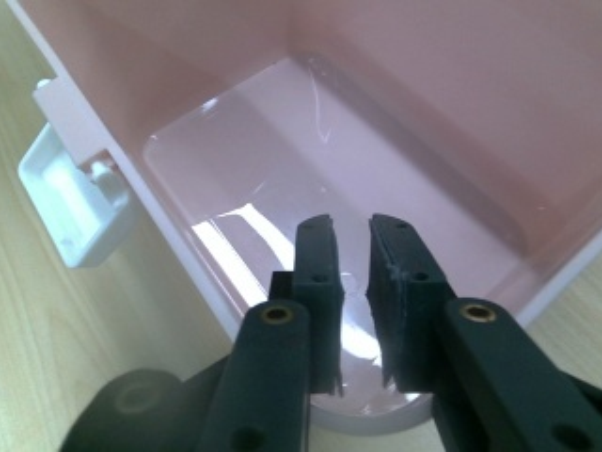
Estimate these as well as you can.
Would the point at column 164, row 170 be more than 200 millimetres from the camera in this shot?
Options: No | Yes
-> Yes
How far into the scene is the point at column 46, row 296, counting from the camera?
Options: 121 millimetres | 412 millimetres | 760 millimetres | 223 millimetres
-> 223 millimetres
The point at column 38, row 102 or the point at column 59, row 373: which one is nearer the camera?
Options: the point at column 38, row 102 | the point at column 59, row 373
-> the point at column 38, row 102
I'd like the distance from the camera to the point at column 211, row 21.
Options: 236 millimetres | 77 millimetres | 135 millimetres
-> 236 millimetres
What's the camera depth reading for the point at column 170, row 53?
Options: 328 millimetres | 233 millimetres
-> 233 millimetres
